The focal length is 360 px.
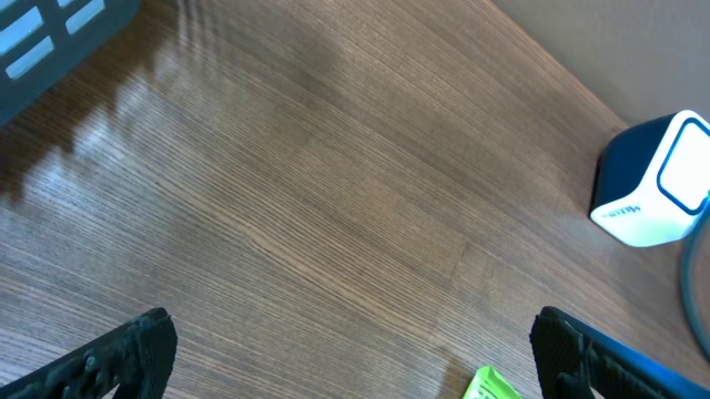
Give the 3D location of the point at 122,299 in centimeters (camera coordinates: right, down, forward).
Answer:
(-13.7, 5.8, 21.0)

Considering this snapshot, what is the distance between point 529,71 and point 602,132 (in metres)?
0.13

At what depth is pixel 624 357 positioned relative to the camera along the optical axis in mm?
67

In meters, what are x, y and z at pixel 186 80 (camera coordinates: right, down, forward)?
(-0.121, -0.086, 0.256)

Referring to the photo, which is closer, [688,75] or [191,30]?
[191,30]

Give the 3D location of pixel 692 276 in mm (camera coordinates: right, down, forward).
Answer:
(426, 96, 450)

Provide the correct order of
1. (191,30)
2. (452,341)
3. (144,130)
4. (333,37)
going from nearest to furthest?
(144,130), (191,30), (452,341), (333,37)

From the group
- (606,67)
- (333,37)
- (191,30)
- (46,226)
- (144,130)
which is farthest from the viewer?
(606,67)

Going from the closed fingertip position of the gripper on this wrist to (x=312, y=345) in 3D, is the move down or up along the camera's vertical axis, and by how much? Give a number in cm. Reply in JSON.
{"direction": "down", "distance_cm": 6.6}

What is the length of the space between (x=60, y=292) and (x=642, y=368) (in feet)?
0.84

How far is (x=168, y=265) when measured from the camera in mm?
224

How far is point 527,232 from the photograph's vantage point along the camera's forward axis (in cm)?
35.4

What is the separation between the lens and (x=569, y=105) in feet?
1.41

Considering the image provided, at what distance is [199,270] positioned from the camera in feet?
0.76

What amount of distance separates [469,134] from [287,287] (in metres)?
0.23

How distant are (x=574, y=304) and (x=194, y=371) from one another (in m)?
0.34

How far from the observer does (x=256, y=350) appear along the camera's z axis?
23.3 centimetres

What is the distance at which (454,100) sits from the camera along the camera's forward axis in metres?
0.36

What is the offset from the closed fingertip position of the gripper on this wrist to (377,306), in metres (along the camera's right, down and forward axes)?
(0.018, 0.047, 0.178)

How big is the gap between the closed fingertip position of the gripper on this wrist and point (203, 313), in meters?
0.17

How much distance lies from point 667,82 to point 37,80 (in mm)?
585

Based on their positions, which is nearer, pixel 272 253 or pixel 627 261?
pixel 272 253

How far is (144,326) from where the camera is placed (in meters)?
0.08

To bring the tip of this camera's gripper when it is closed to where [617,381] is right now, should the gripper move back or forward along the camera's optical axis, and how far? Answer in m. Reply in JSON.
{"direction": "back", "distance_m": 0.030}

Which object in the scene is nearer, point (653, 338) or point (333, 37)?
point (333, 37)

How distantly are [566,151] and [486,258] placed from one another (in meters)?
0.18

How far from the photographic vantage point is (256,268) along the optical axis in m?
0.24
